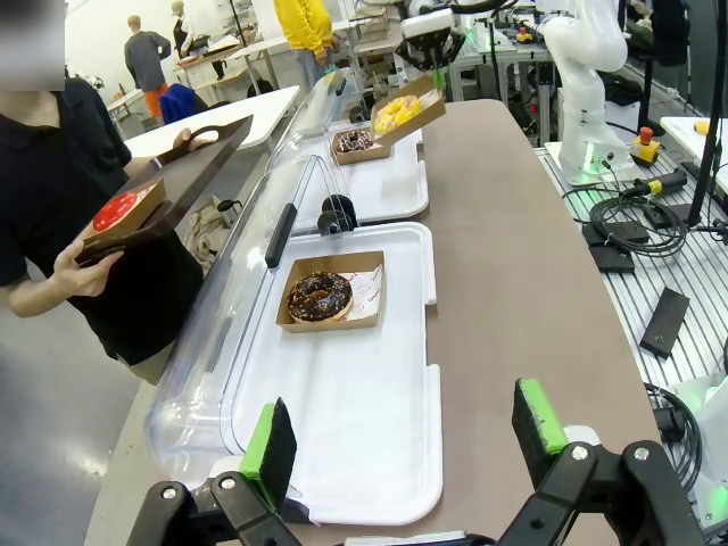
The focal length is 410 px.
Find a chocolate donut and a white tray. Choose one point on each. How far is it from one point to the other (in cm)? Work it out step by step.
Chocolate donut: at (320, 298), depth ≈ 56.7 cm
White tray: at (360, 389), depth ≈ 47.7 cm
Offset across the image ≈ 11.8 cm
Depth offset = 56.7 − 47.7 = 9.0 cm
Distance = √(offset across the image² + depth offset²) = √(11.8² + 9.0²) = 14.8 cm
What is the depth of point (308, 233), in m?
0.707
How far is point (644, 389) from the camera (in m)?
0.391
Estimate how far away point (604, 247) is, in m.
0.736
